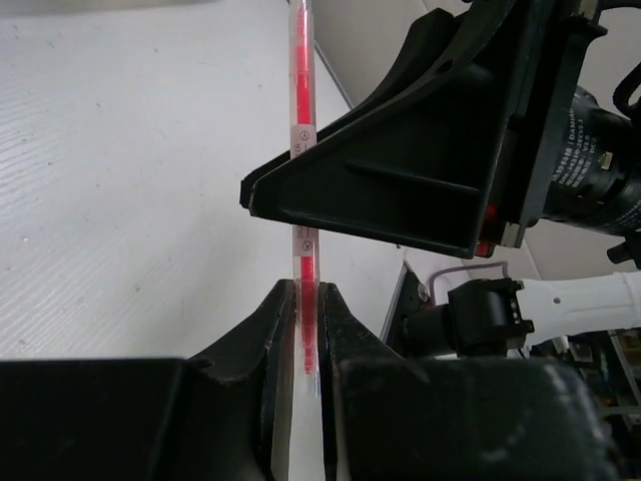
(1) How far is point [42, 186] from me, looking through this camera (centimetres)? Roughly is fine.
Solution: Maybe 23 centimetres.
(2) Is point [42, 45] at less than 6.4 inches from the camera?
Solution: no
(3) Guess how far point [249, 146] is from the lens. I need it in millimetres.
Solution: 387 millimetres from the camera.
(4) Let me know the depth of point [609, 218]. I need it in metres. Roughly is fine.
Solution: Approximately 0.19 metres.
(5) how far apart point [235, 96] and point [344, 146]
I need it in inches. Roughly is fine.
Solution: That's roughly 12 inches.
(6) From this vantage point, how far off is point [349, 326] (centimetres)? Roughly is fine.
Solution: Roughly 10 centimetres from the viewpoint.
